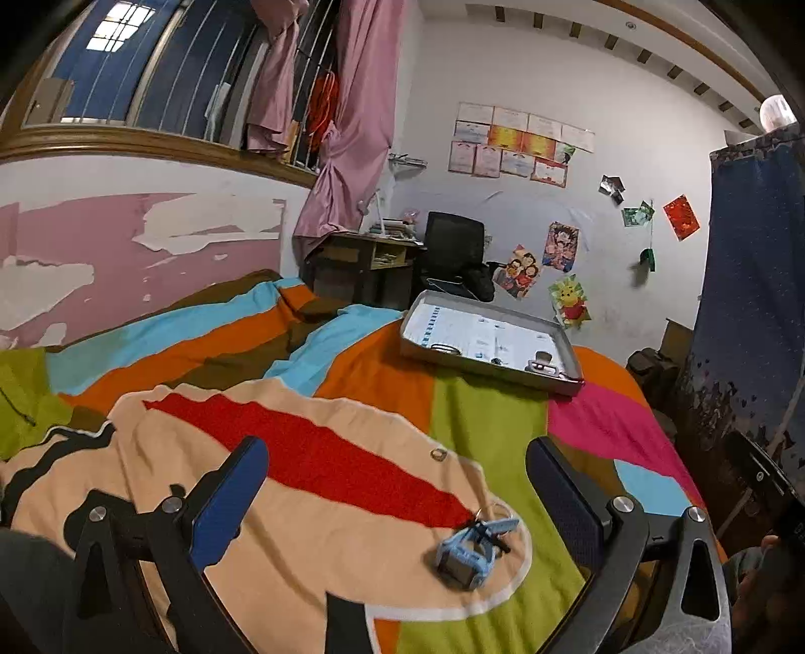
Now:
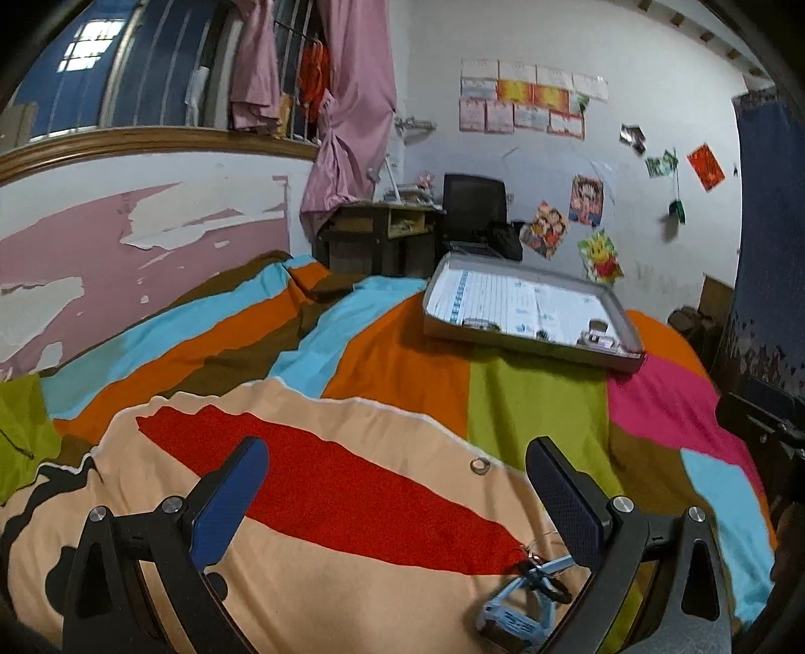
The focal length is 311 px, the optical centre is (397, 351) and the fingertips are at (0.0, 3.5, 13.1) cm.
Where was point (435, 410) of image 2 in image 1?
[405, 412]
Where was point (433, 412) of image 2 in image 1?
[404, 413]
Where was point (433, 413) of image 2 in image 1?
[404, 414]
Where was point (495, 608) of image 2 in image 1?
[449, 543]
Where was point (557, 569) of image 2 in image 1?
[498, 530]
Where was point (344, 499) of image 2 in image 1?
[335, 467]
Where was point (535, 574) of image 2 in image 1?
[479, 527]
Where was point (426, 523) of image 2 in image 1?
[397, 490]
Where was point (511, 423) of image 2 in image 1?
[465, 426]
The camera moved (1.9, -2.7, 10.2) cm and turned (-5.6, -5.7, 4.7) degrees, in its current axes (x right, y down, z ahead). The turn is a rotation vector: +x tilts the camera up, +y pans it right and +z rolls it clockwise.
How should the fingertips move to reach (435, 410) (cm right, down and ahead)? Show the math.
In image 1: (405, 412)
Lens distortion: small
Without the rotation = (405, 412) rotated by (5.6, 5.7, -4.7) degrees = (440, 379)
Disparity in y = 379 - 410 = -31 px
Pixels from centre = 379 - 351 = 28 px
Depth = (focal length * move down - pixels from centre * move ahead) / disparity = (311 * (-2.7) - 28 * 10.2) / (-31) = (-839.7 - 285.6) / (-31) = -1125.3 / (-31) = 36.3 cm
Right of the camera ≈ 4.5 cm
Down from the camera ≈ 7.1 cm
Offset = (right, down, depth) - fingertips = (4.5, 7.1, 36.3) - (0.0, 3.5, 13.1) = (4.5, 3.6, 23.2) cm
If I closed now, would that point be between the fingertips? no
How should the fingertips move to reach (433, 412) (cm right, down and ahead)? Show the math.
In image 1: (404, 413)
Lens distortion: small
Without the rotation = (404, 413) rotated by (5.6, 5.7, -4.7) degrees = (439, 380)
Disparity in y = 380 - 412 = -32 px
Pixels from centre = 380 - 351 = 29 px
Depth = (focal length * move down - pixels from centre * move ahead) / disparity = (311 * (-2.7) - 29 * 10.2) / (-32) = (-839.7 - 295.8) / (-32) = -1135.5 / (-32) = 35.5 cm
Right of the camera ≈ 4.2 cm
Down from the camera ≈ 7.2 cm
Offset = (right, down, depth) - fingertips = (4.2, 7.2, 35.5) - (0.0, 3.5, 13.1) = (4.2, 3.7, 22.4) cm
If I closed now, would that point be between the fingertips? no
